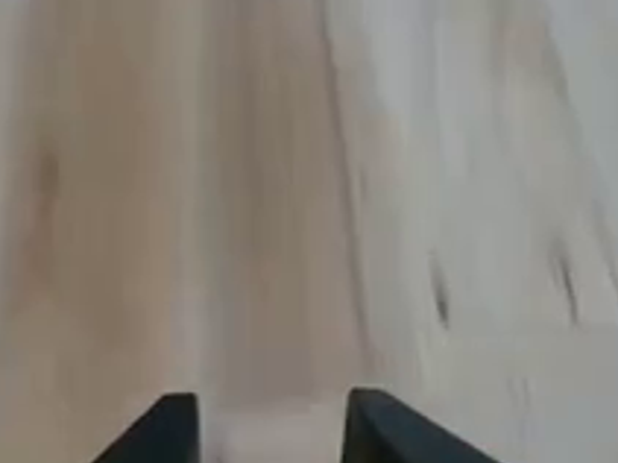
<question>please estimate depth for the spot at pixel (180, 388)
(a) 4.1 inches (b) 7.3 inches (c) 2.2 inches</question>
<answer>(b) 7.3 inches</answer>
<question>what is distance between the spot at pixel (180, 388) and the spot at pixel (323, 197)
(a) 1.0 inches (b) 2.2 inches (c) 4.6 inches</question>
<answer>(b) 2.2 inches</answer>
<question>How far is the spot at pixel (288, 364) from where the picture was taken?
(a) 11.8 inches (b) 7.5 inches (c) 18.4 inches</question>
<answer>(b) 7.5 inches</answer>
